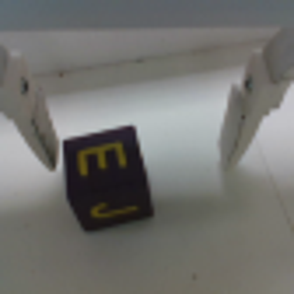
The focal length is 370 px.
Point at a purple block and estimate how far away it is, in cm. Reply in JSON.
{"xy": [110, 180], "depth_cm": 15.0}
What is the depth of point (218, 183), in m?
0.183
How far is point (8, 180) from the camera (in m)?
0.194
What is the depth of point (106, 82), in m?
0.230
